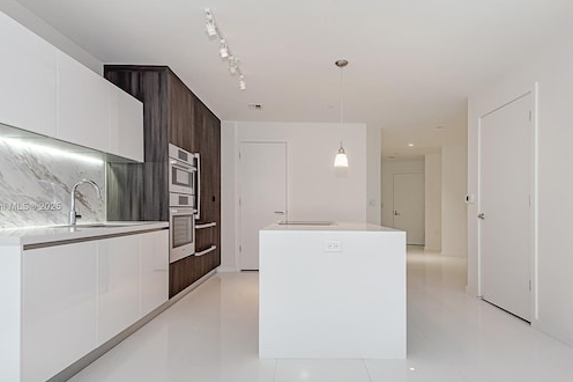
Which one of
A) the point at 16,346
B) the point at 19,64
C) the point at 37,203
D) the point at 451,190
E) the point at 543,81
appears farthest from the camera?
the point at 451,190

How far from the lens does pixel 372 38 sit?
300 cm

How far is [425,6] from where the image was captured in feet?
8.26

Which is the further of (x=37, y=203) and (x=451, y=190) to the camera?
(x=451, y=190)

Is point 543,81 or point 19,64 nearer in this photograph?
point 19,64

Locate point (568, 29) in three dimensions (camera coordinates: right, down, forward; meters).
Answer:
(2.04, -1.16, 2.81)

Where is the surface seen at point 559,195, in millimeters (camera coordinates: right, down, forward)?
(2059, 35, 2878)

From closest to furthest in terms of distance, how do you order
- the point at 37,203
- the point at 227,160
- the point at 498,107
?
1. the point at 37,203
2. the point at 498,107
3. the point at 227,160

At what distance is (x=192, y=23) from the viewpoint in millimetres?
2746

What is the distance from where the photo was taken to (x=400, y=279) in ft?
8.01

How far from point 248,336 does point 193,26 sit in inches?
91.7

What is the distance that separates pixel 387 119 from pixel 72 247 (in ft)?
15.7

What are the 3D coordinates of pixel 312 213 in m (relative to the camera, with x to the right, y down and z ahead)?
(0.41, 0.36, 5.95)

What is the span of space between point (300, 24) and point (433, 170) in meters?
7.40

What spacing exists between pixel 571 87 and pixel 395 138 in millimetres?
4392

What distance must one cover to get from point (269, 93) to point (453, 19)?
7.21 feet

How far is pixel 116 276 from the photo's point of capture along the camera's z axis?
2.50m

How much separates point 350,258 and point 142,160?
214 centimetres

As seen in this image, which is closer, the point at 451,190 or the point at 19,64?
the point at 19,64

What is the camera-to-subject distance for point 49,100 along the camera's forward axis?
2271mm

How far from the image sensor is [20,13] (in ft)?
8.27

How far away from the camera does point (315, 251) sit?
2.46 meters

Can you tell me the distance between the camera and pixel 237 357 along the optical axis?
2.44 meters
